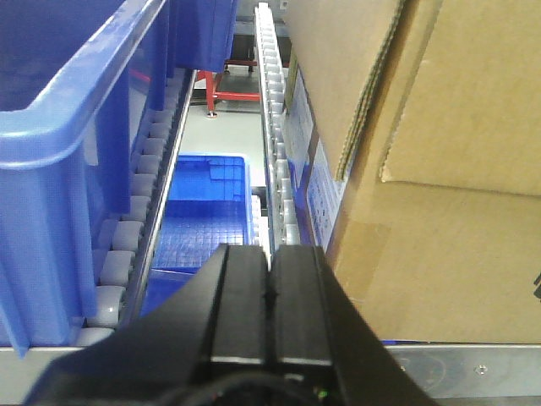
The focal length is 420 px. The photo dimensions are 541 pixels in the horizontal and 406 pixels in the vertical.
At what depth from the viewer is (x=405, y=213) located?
220 millimetres

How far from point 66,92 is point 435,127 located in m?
0.17

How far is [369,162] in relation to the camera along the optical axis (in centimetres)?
20.3

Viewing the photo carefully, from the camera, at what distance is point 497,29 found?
16.0cm

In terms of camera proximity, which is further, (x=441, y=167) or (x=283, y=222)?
(x=283, y=222)

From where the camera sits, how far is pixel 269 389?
6.7cm

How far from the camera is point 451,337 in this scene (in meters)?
0.29

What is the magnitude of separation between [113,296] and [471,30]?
28.8cm

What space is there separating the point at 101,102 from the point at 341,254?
0.513 ft

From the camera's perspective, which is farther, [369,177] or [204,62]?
[204,62]

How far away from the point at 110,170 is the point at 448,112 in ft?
0.80

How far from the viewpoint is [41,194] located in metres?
0.20

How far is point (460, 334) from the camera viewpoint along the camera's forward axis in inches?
11.34

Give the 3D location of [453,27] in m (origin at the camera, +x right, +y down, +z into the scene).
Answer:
(0.074, -0.060, 0.160)

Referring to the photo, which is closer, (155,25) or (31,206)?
(31,206)

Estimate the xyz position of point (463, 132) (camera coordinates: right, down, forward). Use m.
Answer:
(0.089, -0.023, 0.183)

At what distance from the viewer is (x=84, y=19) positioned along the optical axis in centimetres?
48.7
